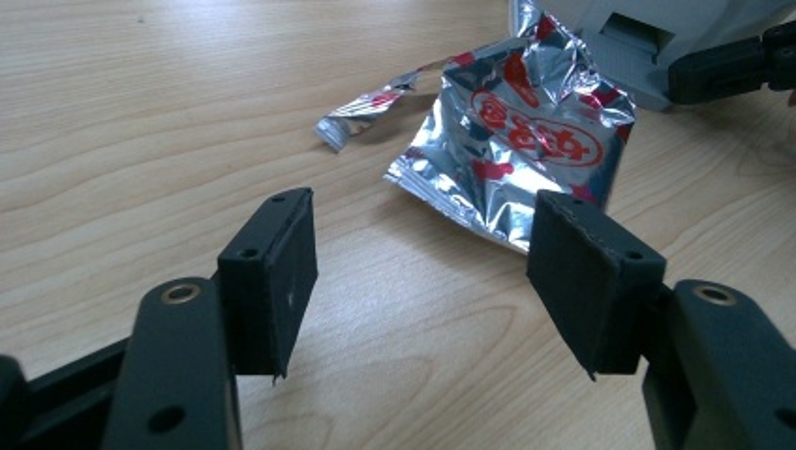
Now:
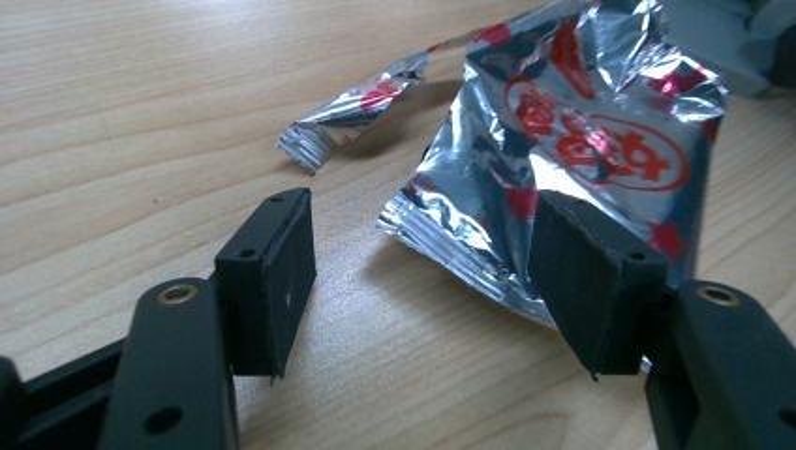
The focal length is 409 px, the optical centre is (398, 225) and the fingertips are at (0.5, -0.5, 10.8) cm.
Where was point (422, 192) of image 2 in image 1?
[415, 158]
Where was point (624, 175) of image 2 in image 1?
[556, 156]
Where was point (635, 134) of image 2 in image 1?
[567, 131]
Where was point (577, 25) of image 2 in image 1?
[523, 55]
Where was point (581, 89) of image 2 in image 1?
[528, 99]
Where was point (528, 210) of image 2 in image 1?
[488, 176]
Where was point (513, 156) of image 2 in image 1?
[477, 140]
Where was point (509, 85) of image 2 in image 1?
[474, 93]
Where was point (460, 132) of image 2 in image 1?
[440, 120]
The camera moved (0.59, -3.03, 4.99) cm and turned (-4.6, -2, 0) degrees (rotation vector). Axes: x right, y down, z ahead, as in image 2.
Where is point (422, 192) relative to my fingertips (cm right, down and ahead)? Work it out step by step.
Same point in image 1: (415, 158)
Lens distortion: small
Without the rotation = (415, 158) rotated by (4.6, 2, 0) degrees = (430, 124)
Shift in y = 124 - 192 = -68 px
Pixels from centre = 124 - 225 = -101 px
Depth = (focal length × move down - pixels from centre × move ahead) / shift = (409 × (-3.03) - (-101) × 4.99) / (-68) = (-1239.27 - (-503.99)) / (-68) = -735.28 / (-68) = 10.8 cm
Right of the camera = (x - centre x) × depth / focal length = (422 - 398) × 10.8 / 409 = 0.6 cm
Down from the camera = (y - centre y) × depth / focal length = (192 - 225) × 10.8 / 409 = -0.9 cm
Offset = (right, down, depth) - fingertips = (0.6, -0.9, 10.8) - (0.5, -0.5, 10.8) = (0.1, -0.4, 0.0) cm
Between the fingers? yes
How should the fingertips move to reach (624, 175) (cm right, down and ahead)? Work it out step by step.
Same point in image 1: (556, 156)
Lens distortion: small
Without the rotation = (556, 156) rotated by (4.6, 2, 0) degrees = (576, 120)
Shift in y = 120 - 175 = -55 px
Pixels from centre = 120 - 225 = -105 px
Depth = (focal length × move down - pixels from centre × move ahead) / shift = (409 × (-3.03) - (-105) × 4.99) / (-55) = (-1239.27 - (-523.95)) / (-55) = -715.32 / (-55) = 13.0 cm
Right of the camera = (x - centre x) × depth / focal length = (624 - 398) × 13.0 / 409 = 7.2 cm
Down from the camera = (y - centre y) × depth / focal length = (175 - 225) × 13.0 / 409 = -1.6 cm
Offset = (right, down, depth) - fingertips = (7.2, -1.6, 13.0) - (0.5, -0.5, 10.8) = (6.7, -1.1, 2.2) cm
Between the fingers? no
